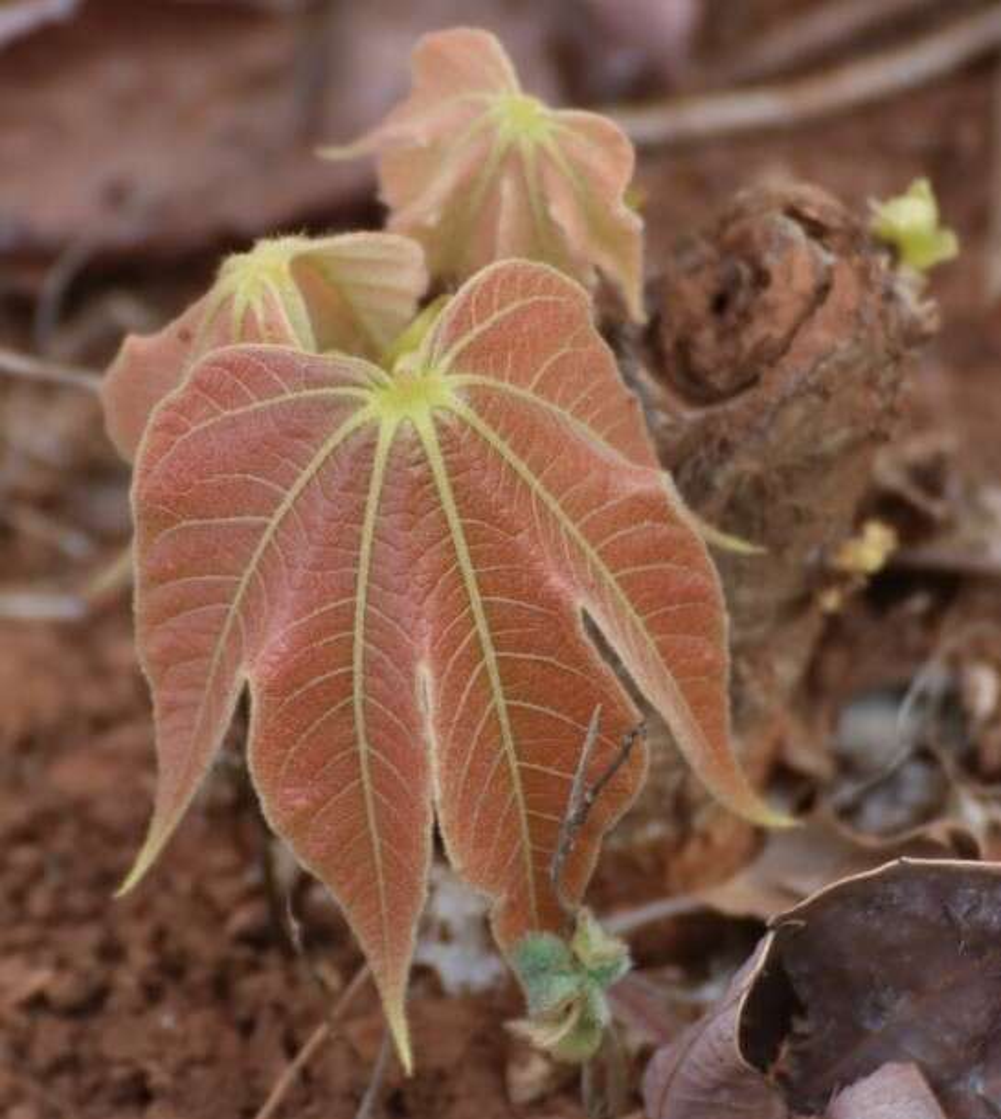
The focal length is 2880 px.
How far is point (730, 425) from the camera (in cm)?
36.5
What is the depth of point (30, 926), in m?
0.40
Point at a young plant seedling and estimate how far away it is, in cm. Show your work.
Pixel: (421, 561)
Edges: (428, 39), (553, 1046)
Size in the image = sqrt((553 - 428)**2 + (1046 - 39)**2) = 1015 px
Actual size ~ 11.5 cm
Depth = focal length * actual size / size in the image = 2880 * 11.5 / 1015 = 32.6 cm
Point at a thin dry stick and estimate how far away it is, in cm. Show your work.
Pixel: (584, 800)
Edges: (561, 906), (599, 704)
Size in the image = sqrt((599 - 561)**2 + (906 - 704)**2) = 206 px
Actual size ~ 2.3 cm
Depth = focal length * actual size / size in the image = 2880 * 2.3 / 206 = 32.2 cm
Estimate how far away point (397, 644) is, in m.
0.33
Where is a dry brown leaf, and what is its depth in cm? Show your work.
Pixel: (823, 864)
Edges: (698, 897), (970, 835)
Size in the image = sqrt((970 - 698)**2 + (897 - 835)**2) = 279 px
Actual size ~ 3.8 cm
Depth = focal length * actual size / size in the image = 2880 * 3.8 / 279 = 39.2 cm
